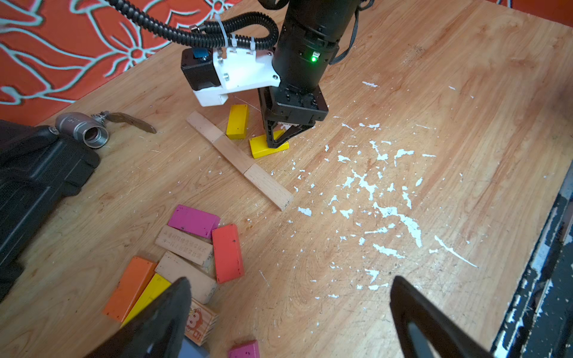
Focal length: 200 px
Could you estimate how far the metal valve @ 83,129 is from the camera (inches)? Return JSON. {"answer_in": 12.3}
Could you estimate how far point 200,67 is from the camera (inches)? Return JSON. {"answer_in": 7.7}
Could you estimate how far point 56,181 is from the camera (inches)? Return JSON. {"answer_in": 10.8}
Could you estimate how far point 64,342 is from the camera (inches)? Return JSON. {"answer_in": 9.1}
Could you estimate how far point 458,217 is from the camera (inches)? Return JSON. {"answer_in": 10.2}
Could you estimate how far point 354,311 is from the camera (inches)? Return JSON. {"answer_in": 8.8}
